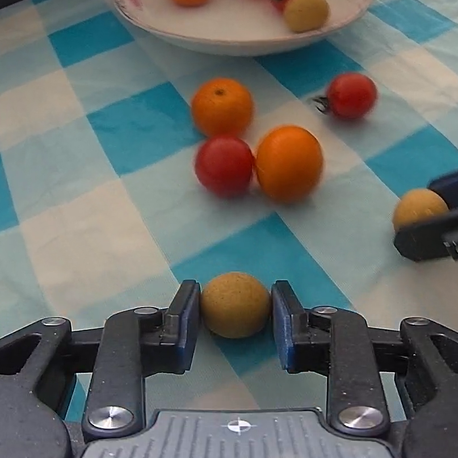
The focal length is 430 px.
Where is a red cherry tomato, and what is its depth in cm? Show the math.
Location: (225, 160)
Opposite edges: (217, 195), (230, 136)
Size in pixels = √((230 - 217)² + (195 - 136)²) = 60 px
Physical size ≈ 2.6 cm
Distance from the camera = focal length × physical size / size in pixels = 430 × 2.6 / 60 = 18.6 cm
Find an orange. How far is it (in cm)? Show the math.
Location: (288, 155)
Opposite edges: (289, 125), (289, 202)
Size in pixels = 202 - 125 = 77 px
Physical size ≈ 3.3 cm
Distance from the camera = focal length × physical size / size in pixels = 430 × 3.3 / 77 = 18.4 cm
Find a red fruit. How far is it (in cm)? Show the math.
Location: (351, 96)
Opposite edges: (331, 82), (366, 113)
Size in pixels = √((366 - 331)² + (113 - 82)²) = 47 px
Physical size ≈ 2.4 cm
Distance from the camera = focal length × physical size / size in pixels = 430 × 2.4 / 47 = 22.0 cm
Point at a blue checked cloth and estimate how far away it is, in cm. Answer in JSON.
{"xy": [4, 178], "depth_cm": 19.6}
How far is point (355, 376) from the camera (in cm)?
7.4
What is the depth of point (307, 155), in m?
0.177
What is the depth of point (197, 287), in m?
0.138
